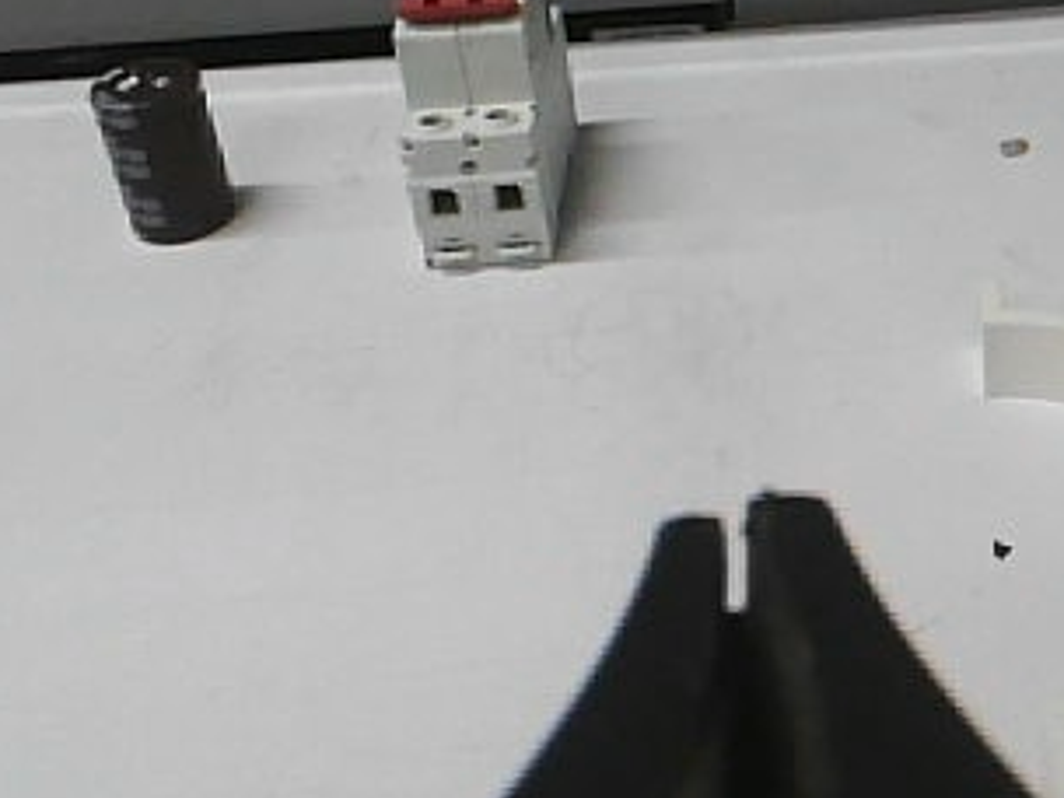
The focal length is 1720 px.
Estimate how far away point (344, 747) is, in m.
0.33
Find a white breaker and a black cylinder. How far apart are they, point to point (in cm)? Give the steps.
White breaker: at (484, 141), depth ≈ 45.1 cm
Black cylinder: at (152, 106), depth ≈ 47.6 cm
Offset across the image ≈ 9.5 cm
Depth offset = 47.6 - 45.1 = 2.5 cm
Total distance = √(offset across the image² + depth offset²) = √(9.5² + 2.5²) = 9.8 cm
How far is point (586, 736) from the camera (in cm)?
8.4
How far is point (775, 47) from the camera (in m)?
0.57
